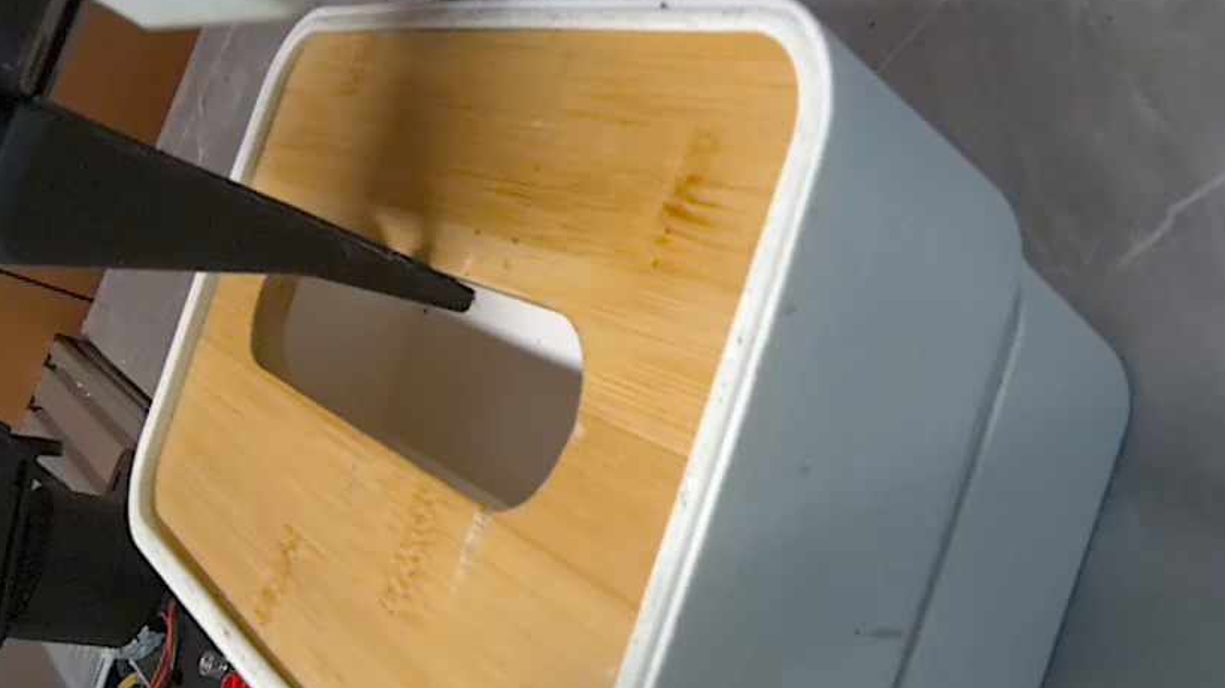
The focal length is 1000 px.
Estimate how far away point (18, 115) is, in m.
0.13
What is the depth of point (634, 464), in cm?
13.6
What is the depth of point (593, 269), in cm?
15.0
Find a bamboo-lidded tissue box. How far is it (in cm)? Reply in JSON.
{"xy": [630, 554], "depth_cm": 13.3}
